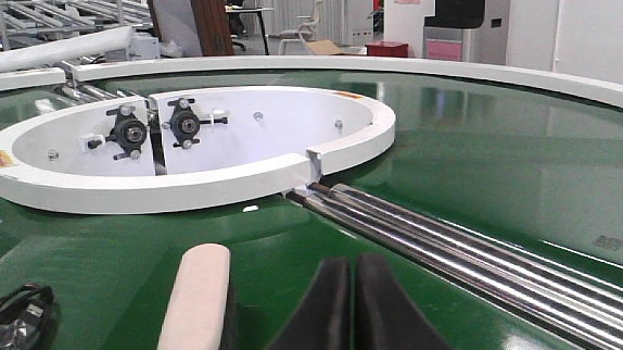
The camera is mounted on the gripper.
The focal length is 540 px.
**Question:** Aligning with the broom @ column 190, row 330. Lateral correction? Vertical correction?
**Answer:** Left: 93 millimetres, down: 140 millimetres.

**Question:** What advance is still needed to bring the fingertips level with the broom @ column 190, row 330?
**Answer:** 165 millimetres.

